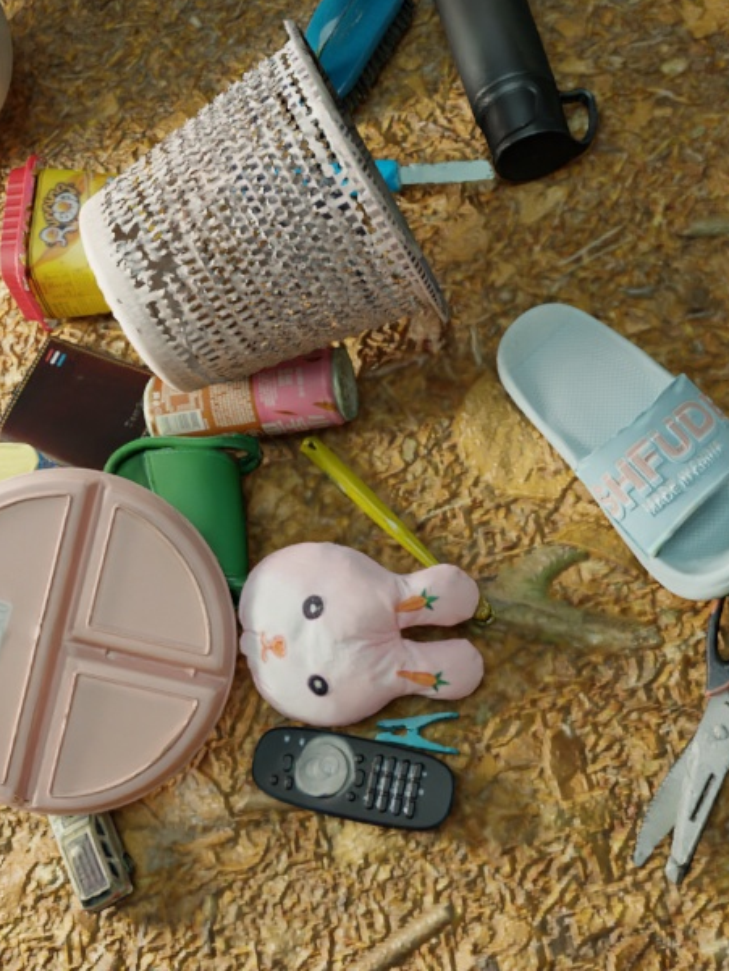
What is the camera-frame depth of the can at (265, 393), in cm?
106.8
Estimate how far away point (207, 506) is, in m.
1.008
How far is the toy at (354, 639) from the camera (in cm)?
96.6
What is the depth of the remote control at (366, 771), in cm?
95.0
